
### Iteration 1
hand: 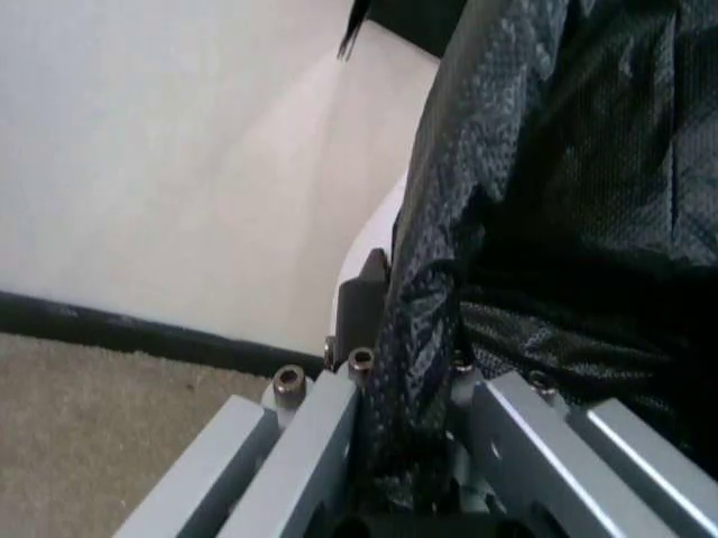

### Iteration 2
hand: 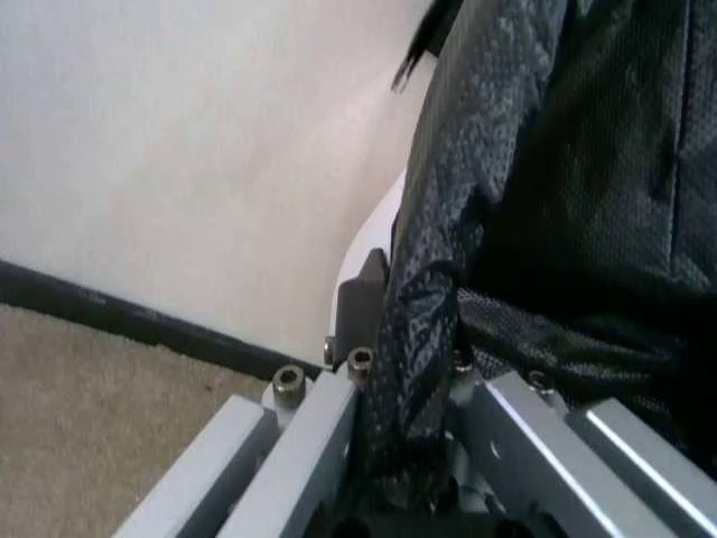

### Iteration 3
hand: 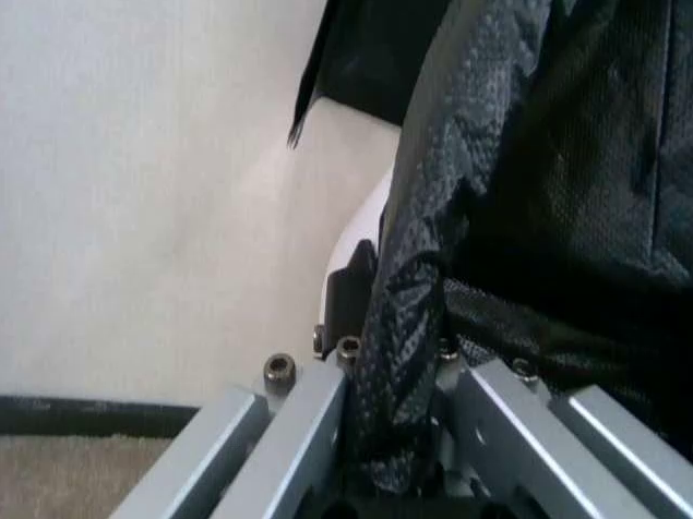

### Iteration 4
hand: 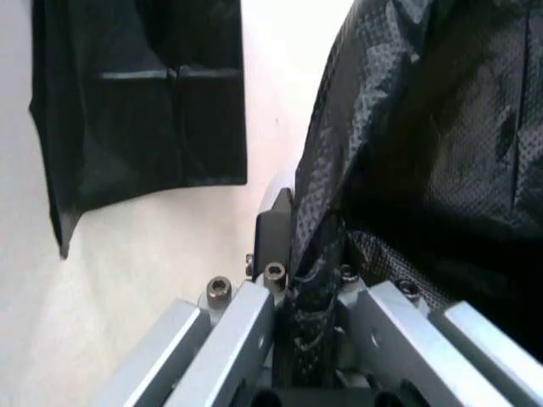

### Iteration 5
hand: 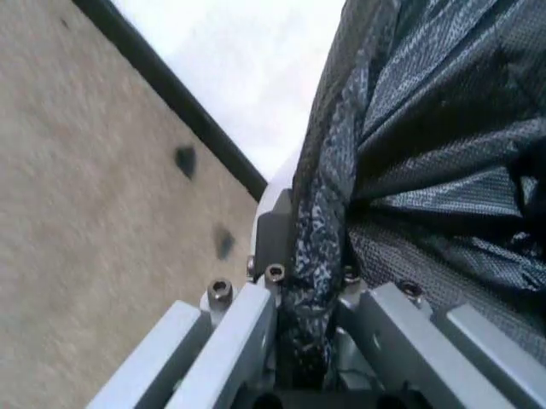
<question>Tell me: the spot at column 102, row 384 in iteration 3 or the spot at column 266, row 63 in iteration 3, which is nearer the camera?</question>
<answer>the spot at column 266, row 63 in iteration 3</answer>
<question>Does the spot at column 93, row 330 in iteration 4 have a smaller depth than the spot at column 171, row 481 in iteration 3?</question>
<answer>no</answer>
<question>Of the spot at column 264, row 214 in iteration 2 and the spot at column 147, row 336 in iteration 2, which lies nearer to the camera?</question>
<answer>the spot at column 264, row 214 in iteration 2</answer>
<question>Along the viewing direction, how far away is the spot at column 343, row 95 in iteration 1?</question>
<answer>0.351 metres</answer>
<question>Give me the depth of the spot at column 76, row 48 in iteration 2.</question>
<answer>0.305 metres</answer>
